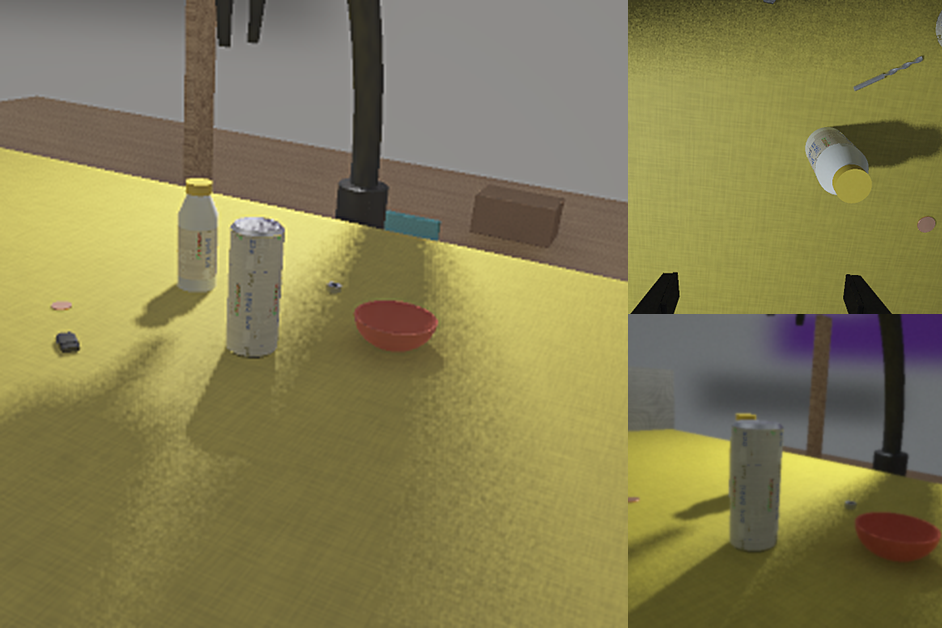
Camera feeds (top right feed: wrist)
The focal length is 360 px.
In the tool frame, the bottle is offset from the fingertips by 67 millimeters right, 6 millimeters up and 166 millimeters forward.
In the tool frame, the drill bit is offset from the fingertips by 134 millimeters right, 76 millimeters up and 269 millimeters forward.
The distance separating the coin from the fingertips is 359 millimeters.
